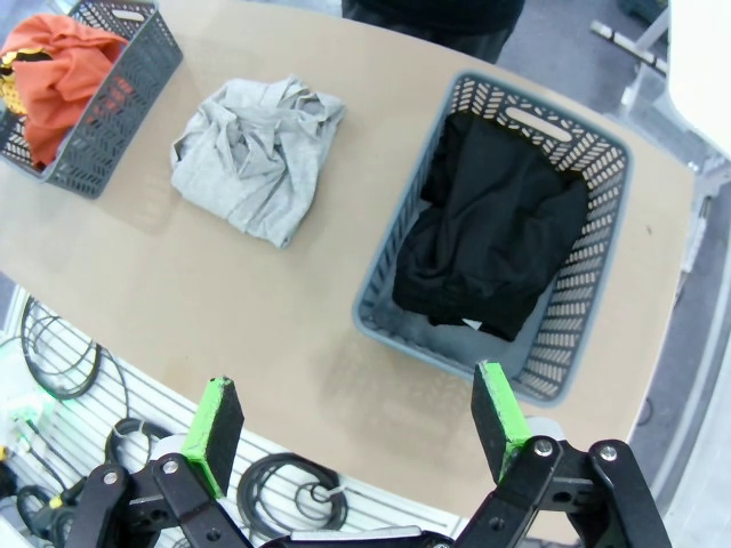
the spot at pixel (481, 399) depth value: 12 centimeters
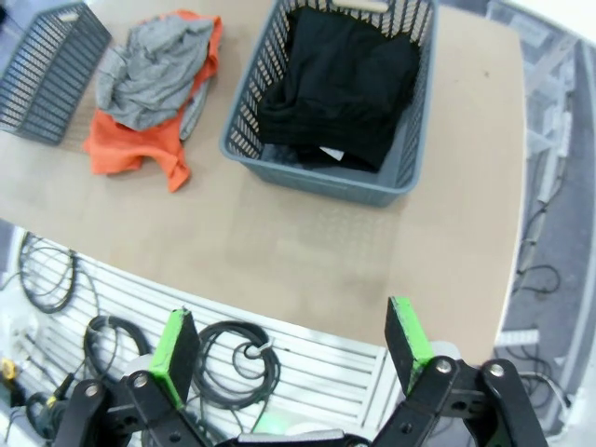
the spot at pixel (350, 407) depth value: 56 centimeters
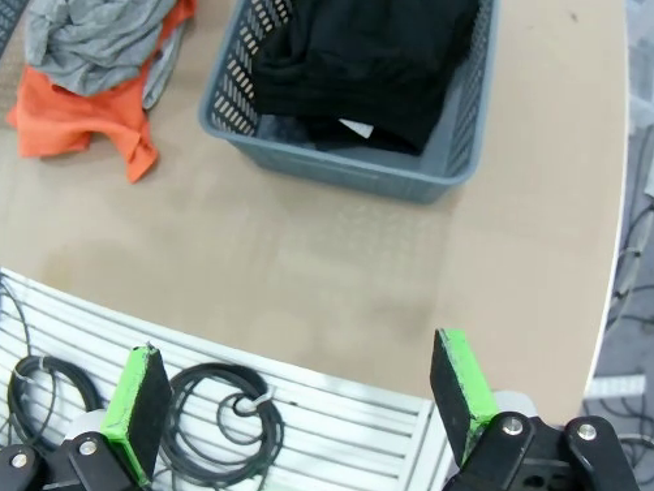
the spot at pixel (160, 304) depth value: 48 centimeters
